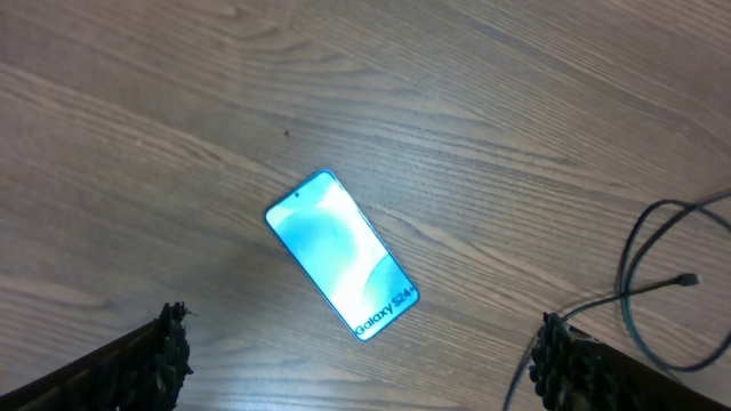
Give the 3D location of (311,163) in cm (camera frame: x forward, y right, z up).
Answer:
(35.1, -5.2, 4.0)

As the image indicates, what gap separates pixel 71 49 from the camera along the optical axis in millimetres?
314

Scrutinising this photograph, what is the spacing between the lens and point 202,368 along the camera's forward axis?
340 millimetres

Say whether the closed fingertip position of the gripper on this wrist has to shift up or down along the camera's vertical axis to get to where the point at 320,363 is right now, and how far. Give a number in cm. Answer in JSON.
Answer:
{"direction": "down", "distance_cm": 11.9}

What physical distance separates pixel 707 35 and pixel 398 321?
1.562 ft

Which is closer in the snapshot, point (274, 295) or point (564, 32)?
point (274, 295)

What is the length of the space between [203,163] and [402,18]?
0.235 m

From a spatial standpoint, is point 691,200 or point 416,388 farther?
point 691,200

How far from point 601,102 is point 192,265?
17.76 inches

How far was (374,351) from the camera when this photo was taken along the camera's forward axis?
367 mm

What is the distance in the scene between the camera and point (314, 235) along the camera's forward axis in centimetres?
34.5

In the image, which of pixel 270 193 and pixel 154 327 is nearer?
pixel 154 327

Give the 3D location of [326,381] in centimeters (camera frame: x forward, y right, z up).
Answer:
(36.0, -3.9, -17.1)

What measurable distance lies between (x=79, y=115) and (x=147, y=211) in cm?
9.9

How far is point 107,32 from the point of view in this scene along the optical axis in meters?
0.319

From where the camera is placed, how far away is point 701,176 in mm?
425

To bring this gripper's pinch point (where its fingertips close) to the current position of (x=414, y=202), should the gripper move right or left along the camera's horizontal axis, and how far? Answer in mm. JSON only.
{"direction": "right", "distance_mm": 48}

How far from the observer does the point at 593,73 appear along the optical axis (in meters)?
0.398

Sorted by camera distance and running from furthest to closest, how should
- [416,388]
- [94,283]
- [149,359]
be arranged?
1. [416,388]
2. [94,283]
3. [149,359]

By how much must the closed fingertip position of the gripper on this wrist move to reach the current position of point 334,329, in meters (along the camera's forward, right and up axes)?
(0.264, -0.030, -0.086)

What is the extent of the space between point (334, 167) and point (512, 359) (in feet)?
0.904

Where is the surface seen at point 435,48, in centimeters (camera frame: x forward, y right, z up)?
(36.8, 6.9, 15.7)

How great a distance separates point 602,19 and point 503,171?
0.203 meters

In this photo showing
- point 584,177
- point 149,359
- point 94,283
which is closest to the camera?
point 149,359

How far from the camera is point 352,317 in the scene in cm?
35.4

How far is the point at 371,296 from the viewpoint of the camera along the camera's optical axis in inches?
13.99

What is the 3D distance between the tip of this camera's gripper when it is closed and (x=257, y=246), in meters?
0.269
